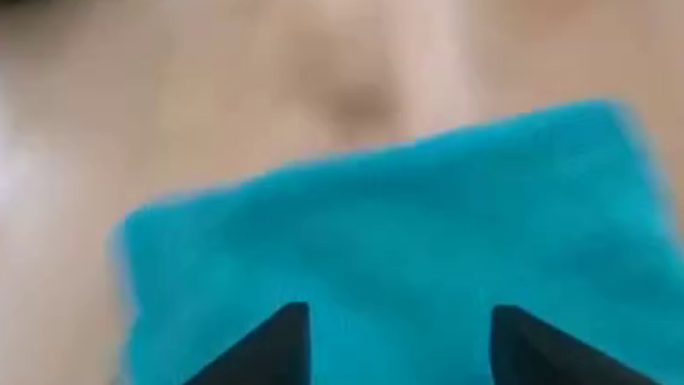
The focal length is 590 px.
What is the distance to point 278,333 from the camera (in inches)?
3.42

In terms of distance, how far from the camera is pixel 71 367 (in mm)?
171

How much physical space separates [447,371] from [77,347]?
11.0cm

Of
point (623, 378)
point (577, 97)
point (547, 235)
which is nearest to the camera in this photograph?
point (623, 378)

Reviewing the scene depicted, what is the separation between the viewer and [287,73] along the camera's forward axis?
237 mm

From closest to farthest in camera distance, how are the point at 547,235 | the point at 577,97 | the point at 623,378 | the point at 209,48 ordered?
the point at 623,378, the point at 547,235, the point at 577,97, the point at 209,48

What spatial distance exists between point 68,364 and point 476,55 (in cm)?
17.8

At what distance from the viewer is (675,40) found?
0.22 meters

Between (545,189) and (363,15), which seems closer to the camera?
(545,189)

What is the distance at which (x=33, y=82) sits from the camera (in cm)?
25.2

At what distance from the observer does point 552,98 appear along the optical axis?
0.21 m

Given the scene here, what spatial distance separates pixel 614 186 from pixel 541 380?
0.326 feet

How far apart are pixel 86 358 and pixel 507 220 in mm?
129

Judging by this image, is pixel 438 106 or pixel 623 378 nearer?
pixel 623 378

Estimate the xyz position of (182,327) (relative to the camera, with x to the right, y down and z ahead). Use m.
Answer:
(-0.044, 0.038, 0.163)

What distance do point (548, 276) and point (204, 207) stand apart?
102mm

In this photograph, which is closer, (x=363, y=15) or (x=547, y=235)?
(x=547, y=235)

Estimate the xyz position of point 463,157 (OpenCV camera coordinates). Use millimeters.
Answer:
(36, -10, 174)

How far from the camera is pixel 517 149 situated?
0.566 feet

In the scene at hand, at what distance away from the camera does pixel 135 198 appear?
0.21 m

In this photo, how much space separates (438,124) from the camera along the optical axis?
21.1cm

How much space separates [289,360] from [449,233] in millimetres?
94

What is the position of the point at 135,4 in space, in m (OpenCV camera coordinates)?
(-0.094, -0.085, 0.277)
